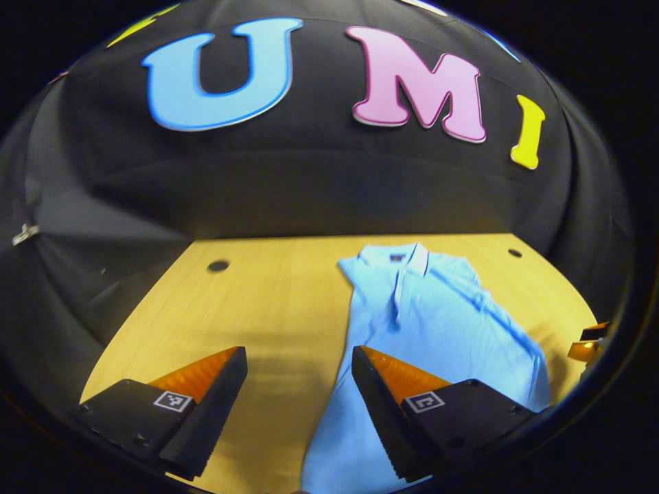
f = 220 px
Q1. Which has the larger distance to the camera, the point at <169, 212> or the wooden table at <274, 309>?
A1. point at <169, 212>

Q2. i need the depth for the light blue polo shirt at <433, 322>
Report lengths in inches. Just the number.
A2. 12.3

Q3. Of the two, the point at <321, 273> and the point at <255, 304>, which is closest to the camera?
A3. point at <255, 304>

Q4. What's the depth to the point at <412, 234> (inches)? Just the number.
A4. 22.5

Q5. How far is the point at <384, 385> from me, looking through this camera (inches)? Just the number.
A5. 3.5

